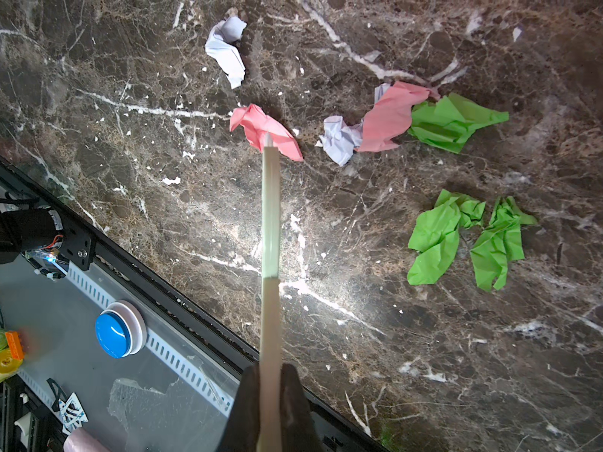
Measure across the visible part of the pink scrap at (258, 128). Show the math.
Physical size ≈ 8.5 cm
Edge pixels: (233, 111), (303, 160)
Size in the image = √((303 − 233)² + (160 − 111)²) = 85 px
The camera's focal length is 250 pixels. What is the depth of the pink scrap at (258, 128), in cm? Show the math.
Depth = focal length × physical size ÷ size in the image = 250 × 8.5 ÷ 85 = 25.0 cm
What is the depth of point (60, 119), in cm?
40.9
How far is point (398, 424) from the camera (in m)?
0.287
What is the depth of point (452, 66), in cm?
21.3
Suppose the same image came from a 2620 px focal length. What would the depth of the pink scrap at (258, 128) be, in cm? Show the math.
Depth = focal length × physical size ÷ size in the image = 2620 × 8.5 ÷ 85 = 262.0 cm
